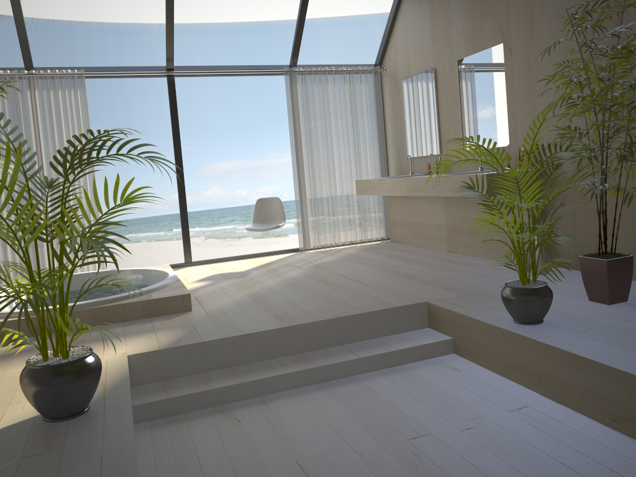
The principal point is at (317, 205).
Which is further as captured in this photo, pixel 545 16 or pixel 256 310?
pixel 545 16

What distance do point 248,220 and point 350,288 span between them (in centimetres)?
1251

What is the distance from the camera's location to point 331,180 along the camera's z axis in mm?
6432

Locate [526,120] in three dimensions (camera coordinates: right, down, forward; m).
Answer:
(1.69, -0.69, 4.44)

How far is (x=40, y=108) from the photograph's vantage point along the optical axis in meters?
5.37

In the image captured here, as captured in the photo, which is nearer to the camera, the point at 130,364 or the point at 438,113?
the point at 130,364

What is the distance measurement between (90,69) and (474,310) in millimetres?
4465

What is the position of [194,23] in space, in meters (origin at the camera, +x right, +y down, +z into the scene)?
(-3.56, -5.25, 15.89)

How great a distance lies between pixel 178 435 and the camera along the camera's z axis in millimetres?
2516

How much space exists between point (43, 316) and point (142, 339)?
3.66 feet

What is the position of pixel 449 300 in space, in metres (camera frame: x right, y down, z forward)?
(0.85, 0.61, 3.53)

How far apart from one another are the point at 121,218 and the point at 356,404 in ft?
45.6

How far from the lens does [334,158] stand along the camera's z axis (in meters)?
6.37

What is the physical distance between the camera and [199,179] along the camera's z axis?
632 inches

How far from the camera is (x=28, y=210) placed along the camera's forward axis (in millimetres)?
2251

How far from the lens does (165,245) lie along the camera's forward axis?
51.9 feet

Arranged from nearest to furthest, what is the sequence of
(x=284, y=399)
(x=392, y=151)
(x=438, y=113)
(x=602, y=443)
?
(x=602, y=443), (x=284, y=399), (x=438, y=113), (x=392, y=151)

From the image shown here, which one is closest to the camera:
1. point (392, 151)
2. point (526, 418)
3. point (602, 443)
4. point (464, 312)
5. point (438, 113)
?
point (602, 443)

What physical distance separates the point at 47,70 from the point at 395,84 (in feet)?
12.1

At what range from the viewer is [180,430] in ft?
8.42

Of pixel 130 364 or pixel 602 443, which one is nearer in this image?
pixel 602 443

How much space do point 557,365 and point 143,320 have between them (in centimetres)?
253

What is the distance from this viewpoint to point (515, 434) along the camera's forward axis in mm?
2271
